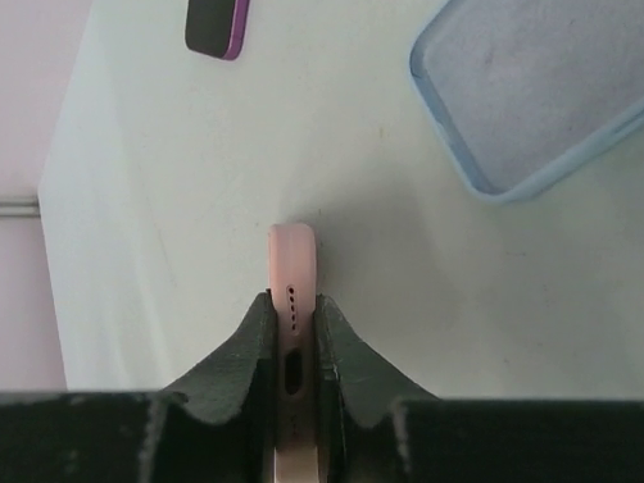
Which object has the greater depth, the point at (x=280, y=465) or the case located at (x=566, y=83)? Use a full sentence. As for the point at (x=280, y=465) and the case located at (x=566, y=83), the farther away is the case located at (x=566, y=83).
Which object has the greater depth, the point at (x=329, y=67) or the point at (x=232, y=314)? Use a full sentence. As for the point at (x=329, y=67) and the point at (x=232, y=314), the farther away is the point at (x=232, y=314).
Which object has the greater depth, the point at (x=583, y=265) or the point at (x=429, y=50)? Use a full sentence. As for the point at (x=583, y=265) and the point at (x=429, y=50), the farther away is the point at (x=429, y=50).
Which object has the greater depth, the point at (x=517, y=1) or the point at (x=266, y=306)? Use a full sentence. As for the point at (x=517, y=1) and the point at (x=266, y=306), the farther away is the point at (x=517, y=1).
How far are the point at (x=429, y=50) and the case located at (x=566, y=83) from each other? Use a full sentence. The distance separating the point at (x=429, y=50) and the case located at (x=566, y=83) is roughly 6 cm.
